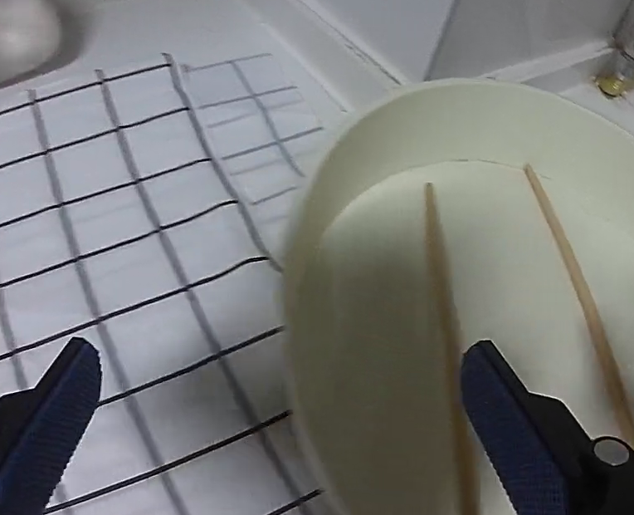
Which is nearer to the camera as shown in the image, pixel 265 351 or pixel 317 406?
pixel 317 406

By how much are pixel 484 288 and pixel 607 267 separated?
10.0cm

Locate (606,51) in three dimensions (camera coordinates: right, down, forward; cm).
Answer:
(30.1, -20.1, 43.0)

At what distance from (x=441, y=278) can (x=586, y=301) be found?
0.305 ft

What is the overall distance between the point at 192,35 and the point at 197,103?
0.342ft

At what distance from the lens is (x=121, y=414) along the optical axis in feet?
0.69

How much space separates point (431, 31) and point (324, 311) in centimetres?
18.1

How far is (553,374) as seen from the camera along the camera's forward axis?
242 mm

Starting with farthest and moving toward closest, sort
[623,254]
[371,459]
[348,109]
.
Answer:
[348,109] > [623,254] > [371,459]

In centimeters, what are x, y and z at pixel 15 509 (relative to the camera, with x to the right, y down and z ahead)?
(-4.7, 4.2, 6.4)

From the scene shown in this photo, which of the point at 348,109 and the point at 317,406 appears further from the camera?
the point at 348,109

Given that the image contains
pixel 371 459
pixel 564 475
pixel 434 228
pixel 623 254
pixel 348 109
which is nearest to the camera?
pixel 564 475

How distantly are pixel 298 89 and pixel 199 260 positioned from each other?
0.15m

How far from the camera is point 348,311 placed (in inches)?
9.37

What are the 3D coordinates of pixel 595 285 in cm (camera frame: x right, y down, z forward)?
(16.9, 2.0, 27.7)

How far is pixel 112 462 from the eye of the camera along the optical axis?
0.653ft

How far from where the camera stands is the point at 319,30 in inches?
13.86

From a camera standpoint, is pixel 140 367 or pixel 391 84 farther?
pixel 391 84

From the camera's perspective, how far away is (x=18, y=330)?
21.9cm

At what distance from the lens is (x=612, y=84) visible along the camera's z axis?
0.43 meters

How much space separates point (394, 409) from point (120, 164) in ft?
0.67

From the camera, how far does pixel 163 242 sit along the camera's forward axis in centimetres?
26.2

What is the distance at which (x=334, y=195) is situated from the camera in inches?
9.48
